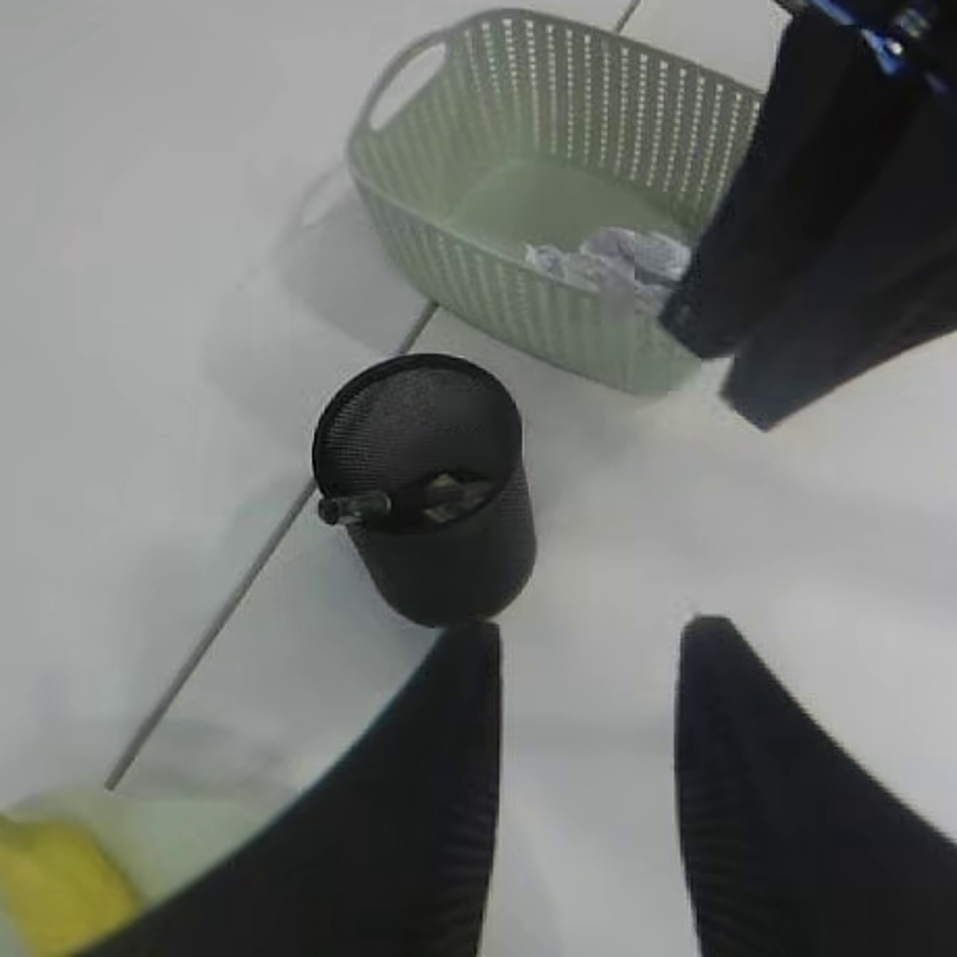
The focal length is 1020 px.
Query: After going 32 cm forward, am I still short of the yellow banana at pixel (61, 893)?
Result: No.
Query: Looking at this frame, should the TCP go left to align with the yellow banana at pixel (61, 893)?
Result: Yes.
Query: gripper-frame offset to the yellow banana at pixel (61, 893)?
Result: 18.3 cm left, 21.3 cm down, 17.8 cm forward.
